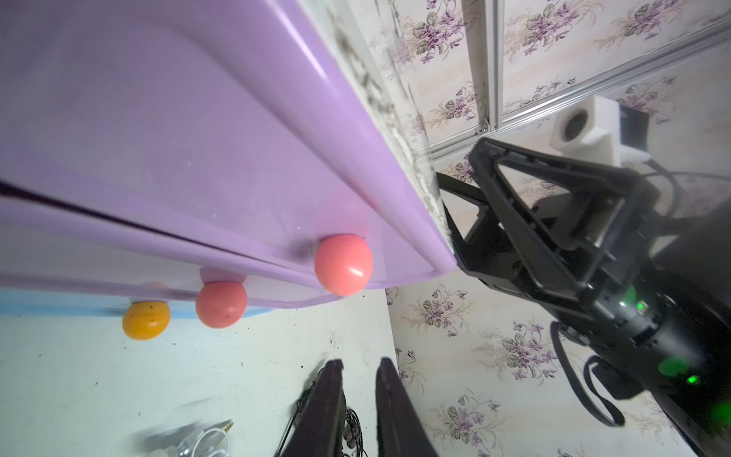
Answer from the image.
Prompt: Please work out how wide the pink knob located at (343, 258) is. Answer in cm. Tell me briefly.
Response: The span of the pink knob located at (343, 258) from edge to edge is 2.2 cm.

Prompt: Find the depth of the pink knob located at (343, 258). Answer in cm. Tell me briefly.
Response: The pink knob located at (343, 258) sits 9.0 cm from the camera.

